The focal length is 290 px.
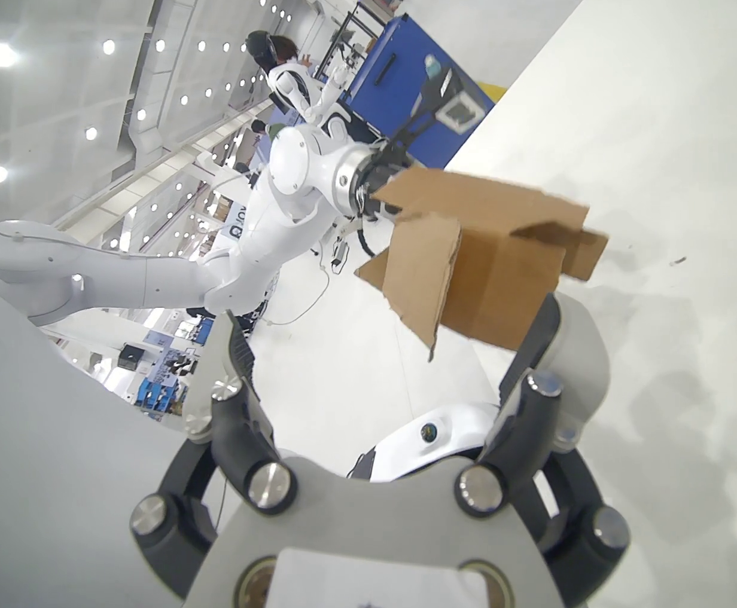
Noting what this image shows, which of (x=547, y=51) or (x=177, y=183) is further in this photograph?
(x=177, y=183)

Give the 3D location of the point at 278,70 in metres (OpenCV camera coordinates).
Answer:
(-0.635, -1.669, 1.941)

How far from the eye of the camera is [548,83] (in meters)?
0.45

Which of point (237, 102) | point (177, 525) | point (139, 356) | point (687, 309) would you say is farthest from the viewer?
point (237, 102)

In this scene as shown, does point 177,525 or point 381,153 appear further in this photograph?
point 381,153

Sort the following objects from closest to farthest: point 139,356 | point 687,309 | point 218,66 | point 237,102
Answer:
point 687,309, point 139,356, point 218,66, point 237,102

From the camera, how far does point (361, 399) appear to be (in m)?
1.64

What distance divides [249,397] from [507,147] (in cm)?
55.6

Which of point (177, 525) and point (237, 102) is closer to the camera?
point (177, 525)

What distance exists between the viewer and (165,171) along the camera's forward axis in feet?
16.55

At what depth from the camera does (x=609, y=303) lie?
0.26 meters

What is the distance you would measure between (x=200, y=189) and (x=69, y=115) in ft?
7.75

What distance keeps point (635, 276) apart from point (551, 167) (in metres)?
0.20

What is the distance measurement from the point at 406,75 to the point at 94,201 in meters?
5.64

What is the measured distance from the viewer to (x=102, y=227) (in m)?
4.39

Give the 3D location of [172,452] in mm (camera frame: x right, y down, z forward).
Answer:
(-229, 175, 333)

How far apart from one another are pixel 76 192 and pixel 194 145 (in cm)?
217.1

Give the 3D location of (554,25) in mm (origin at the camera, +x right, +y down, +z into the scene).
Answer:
(1165, -1741, 1614)

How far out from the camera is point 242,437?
7.1cm

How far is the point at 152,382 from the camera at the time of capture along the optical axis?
14.427 feet

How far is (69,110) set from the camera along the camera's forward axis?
3364 mm

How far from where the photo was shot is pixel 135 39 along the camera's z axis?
11.869 feet

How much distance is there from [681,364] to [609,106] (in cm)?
33.2
